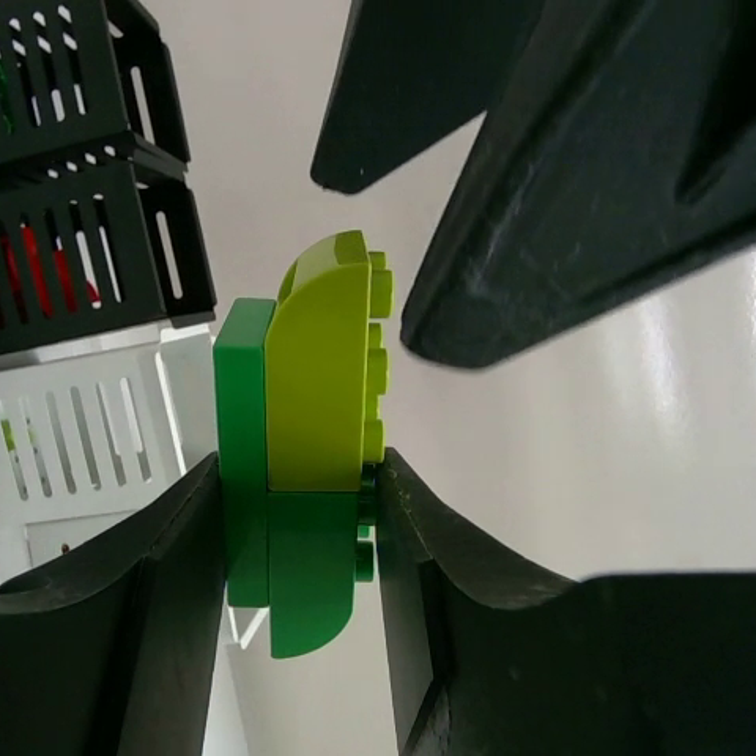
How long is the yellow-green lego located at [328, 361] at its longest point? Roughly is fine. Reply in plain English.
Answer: I'd say 5 cm.
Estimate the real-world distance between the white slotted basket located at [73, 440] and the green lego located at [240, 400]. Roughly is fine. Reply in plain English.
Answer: I get 20 cm.
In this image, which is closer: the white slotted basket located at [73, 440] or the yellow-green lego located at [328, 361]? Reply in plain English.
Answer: The closer one is the yellow-green lego.
